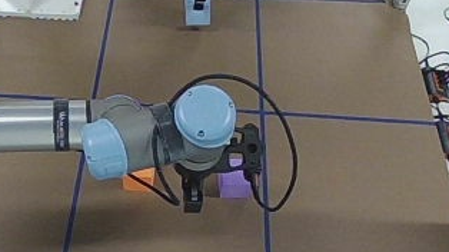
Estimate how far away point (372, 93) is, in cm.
126.6
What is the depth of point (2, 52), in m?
1.340
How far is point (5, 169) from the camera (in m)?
1.145
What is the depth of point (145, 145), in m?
0.647
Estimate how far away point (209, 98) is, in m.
0.645
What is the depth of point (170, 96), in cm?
126.2
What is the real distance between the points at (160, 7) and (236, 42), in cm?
23.5
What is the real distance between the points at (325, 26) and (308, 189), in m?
0.498
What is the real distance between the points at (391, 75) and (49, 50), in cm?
85.2
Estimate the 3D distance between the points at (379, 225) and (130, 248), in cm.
50.5
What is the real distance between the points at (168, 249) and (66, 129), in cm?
40.1
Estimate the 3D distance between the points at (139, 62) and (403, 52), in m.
0.672
